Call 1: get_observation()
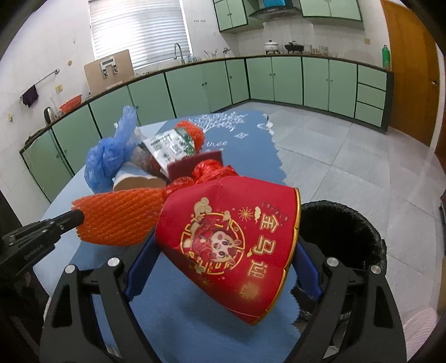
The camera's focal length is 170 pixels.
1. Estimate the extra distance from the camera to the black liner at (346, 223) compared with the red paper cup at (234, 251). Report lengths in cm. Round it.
32 cm.
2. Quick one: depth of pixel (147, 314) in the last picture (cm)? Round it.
13 cm.
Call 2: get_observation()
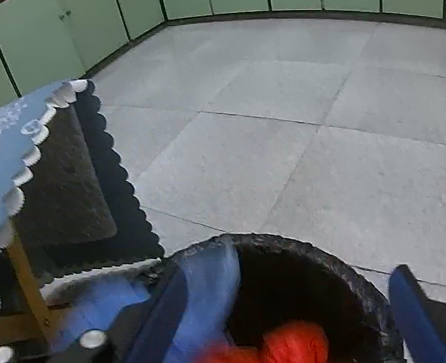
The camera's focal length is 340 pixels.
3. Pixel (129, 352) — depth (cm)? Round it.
7 cm.
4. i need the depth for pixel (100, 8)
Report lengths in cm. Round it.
197 cm.
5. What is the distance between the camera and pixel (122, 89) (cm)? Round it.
174 cm.
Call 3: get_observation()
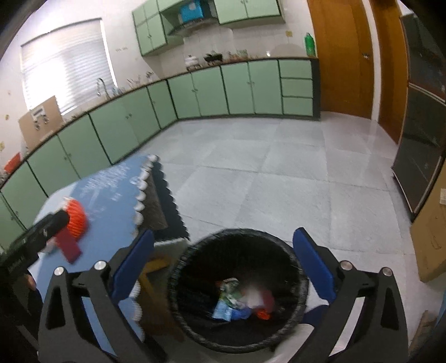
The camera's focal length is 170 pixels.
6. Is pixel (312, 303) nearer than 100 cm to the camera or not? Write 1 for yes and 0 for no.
1
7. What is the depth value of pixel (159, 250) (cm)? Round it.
75 cm.
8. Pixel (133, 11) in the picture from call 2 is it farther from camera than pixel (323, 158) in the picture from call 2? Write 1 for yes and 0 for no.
1
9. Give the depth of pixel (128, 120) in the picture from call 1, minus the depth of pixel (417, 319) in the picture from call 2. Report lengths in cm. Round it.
15 cm.
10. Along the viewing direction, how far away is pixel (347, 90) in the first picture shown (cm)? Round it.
136 cm.
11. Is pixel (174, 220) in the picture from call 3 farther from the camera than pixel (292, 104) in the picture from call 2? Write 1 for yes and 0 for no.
0
